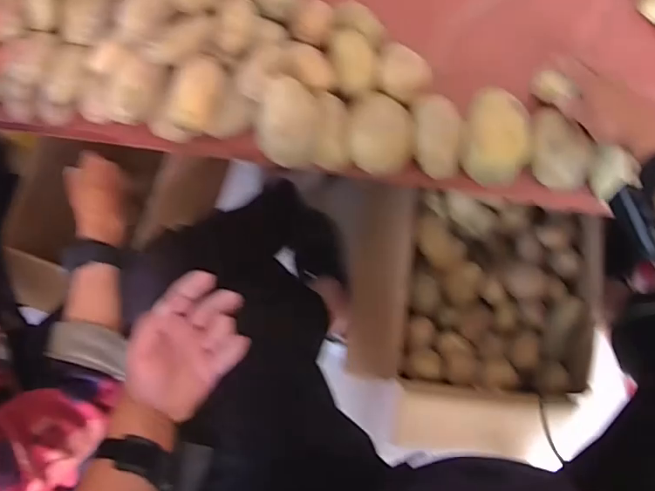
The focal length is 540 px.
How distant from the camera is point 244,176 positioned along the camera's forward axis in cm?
92.5

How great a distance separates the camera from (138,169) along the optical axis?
1.083 meters

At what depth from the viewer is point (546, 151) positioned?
52.4cm

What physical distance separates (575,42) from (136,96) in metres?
0.532

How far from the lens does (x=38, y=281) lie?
3.078ft

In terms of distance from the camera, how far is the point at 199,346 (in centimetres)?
46.8

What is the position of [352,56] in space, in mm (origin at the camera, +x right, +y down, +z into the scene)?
(31, -210, 575)

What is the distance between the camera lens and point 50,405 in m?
0.478

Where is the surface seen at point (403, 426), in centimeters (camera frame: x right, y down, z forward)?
(11.0, 25.5, 72.2)

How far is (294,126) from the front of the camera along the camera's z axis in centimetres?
53.4

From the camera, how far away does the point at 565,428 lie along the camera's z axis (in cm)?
65.6

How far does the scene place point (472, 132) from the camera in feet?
1.754

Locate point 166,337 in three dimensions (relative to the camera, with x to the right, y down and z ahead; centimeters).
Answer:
(-14.3, 8.6, 46.7)
